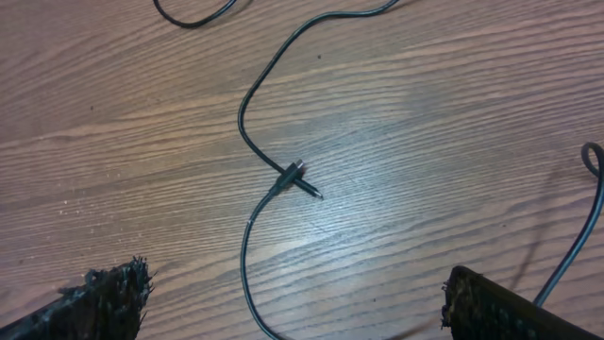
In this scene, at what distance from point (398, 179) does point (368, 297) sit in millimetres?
103

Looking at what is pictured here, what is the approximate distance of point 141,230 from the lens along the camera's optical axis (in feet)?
0.979

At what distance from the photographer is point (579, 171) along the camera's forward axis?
0.248 meters

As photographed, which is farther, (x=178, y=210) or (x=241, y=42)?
(x=241, y=42)

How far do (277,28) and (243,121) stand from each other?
0.111 meters

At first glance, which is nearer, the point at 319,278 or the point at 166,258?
the point at 319,278

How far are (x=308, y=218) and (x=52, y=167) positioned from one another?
290 millimetres

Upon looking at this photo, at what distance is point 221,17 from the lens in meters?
0.347

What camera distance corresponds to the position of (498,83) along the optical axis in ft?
0.908

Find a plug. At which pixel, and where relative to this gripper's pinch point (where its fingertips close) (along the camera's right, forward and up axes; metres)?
(300, 179), offset (0.001, 0.187, 0.024)

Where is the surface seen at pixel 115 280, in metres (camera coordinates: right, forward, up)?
(-0.047, 0.078, -0.029)

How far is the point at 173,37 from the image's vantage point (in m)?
0.351

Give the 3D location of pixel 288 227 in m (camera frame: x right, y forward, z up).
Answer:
(-0.010, 0.276, -0.053)

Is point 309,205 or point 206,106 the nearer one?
point 309,205

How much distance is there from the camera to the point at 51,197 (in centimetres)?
32.5

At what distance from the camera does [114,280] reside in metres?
0.078

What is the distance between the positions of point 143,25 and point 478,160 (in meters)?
0.392

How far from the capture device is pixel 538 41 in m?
0.280
